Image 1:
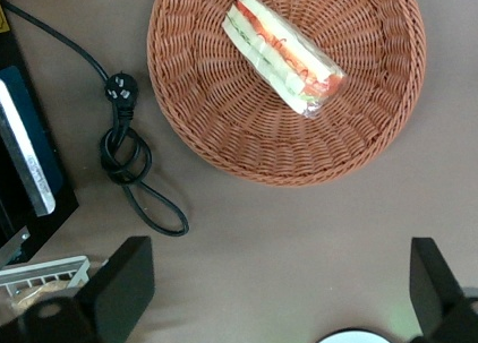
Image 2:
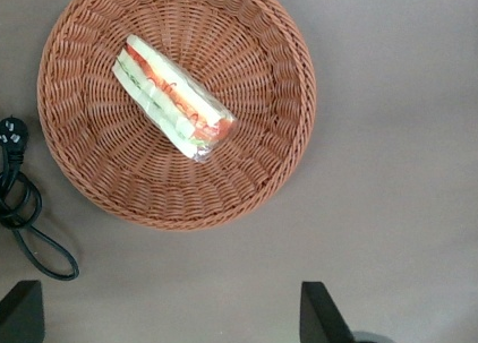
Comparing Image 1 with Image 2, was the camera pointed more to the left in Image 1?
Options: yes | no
yes
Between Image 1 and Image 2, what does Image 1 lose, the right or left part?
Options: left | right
right
